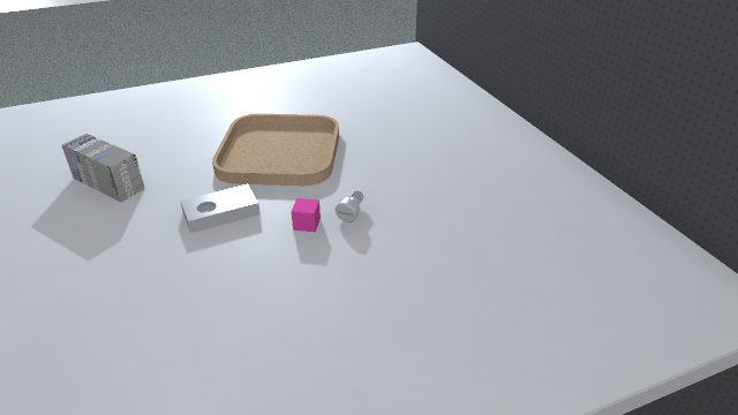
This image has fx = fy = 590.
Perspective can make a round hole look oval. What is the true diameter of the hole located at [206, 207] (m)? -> 0.025
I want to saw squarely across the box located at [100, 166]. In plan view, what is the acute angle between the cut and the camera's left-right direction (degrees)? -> 56
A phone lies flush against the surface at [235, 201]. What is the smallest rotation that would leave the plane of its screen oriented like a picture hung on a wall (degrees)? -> 90
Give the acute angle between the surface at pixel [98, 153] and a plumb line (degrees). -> 89
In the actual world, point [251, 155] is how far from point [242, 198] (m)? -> 0.142
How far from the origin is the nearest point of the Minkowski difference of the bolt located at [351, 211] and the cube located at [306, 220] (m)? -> 0.020
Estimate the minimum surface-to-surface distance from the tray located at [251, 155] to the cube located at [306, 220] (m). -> 0.073
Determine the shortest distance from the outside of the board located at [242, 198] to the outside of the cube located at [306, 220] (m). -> 0.052
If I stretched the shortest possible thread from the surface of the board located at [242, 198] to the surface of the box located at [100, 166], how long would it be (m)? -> 0.088
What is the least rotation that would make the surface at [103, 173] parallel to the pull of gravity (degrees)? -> 0
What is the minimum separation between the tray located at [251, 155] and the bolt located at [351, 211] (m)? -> 0.071
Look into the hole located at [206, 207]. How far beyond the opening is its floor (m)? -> 0.007
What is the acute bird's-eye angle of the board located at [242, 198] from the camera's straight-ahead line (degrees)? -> 65
